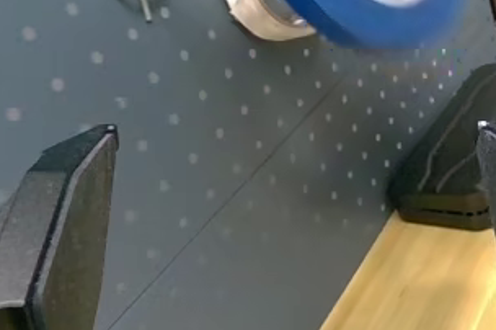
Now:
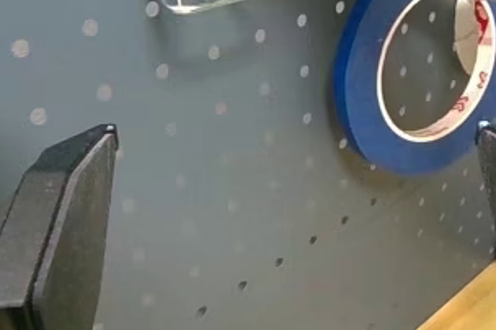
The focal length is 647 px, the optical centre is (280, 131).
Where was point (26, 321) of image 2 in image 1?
on the gripper
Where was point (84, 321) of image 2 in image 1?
on the gripper
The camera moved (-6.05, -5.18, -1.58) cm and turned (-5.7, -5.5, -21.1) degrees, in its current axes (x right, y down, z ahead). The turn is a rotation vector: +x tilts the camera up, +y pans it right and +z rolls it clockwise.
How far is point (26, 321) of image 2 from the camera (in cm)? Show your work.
Match in image 1: it moves with the camera, so can't triangulate
Depth by eye ≈ 7.9 cm
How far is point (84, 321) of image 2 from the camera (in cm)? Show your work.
Match in image 1: it moves with the camera, so can't triangulate
Depth by eye ≈ 9.9 cm
